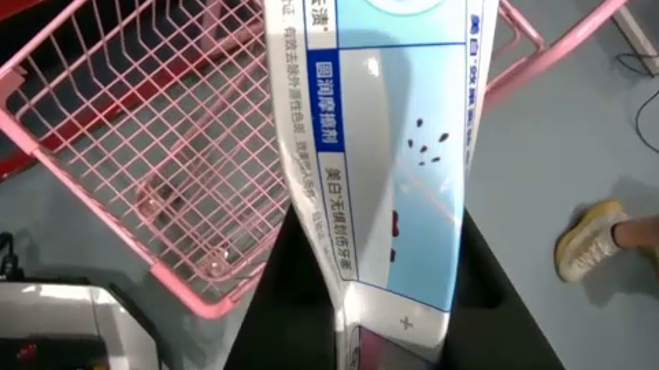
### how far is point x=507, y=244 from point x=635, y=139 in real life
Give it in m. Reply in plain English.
Point x=635, y=139 and point x=507, y=244 sit about 0.64 metres from each other.

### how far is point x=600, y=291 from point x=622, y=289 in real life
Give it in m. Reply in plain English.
Point x=622, y=289 and point x=600, y=291 sit about 0.09 metres from each other.

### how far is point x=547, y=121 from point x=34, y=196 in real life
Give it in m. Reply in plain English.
Point x=34, y=196 and point x=547, y=121 sit about 1.46 metres from each other.

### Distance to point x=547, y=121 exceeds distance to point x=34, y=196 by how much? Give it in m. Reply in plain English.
With point x=34, y=196 set to zero depth, point x=547, y=121 sits at 0.35 metres.

